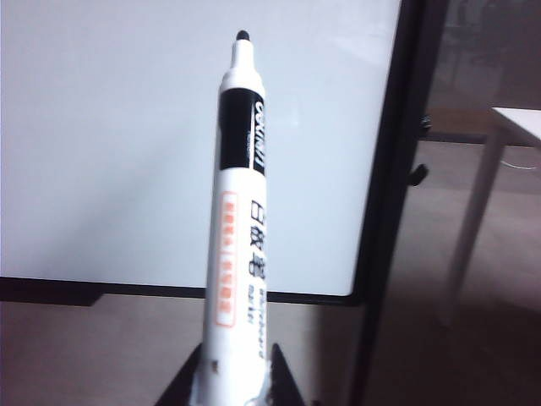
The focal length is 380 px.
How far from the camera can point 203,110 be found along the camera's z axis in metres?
0.38

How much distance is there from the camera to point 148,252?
1.488 feet

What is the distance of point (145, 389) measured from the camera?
1129mm

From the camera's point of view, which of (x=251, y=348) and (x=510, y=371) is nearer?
(x=251, y=348)

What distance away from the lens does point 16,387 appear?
3.693ft

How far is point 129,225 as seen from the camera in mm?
438

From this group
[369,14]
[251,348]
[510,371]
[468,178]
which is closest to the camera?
[251,348]

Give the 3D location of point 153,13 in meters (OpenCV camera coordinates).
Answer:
(-0.107, -0.165, 0.340)

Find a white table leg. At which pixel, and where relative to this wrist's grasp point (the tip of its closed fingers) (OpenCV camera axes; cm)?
[473, 228], offset (60.8, 4.4, 107.0)

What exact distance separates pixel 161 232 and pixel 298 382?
0.91 meters

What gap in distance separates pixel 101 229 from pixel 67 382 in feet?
3.16

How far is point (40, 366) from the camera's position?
3.922 feet

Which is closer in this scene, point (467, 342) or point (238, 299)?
point (238, 299)

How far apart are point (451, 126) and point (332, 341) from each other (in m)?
2.22

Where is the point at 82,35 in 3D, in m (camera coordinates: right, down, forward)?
(-0.174, -0.150, 0.348)

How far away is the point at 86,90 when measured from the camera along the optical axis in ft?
1.22

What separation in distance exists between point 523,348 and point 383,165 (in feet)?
4.21

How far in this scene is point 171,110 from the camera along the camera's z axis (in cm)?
37.8

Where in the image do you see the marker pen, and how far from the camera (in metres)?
(240, 194), 0.091 metres
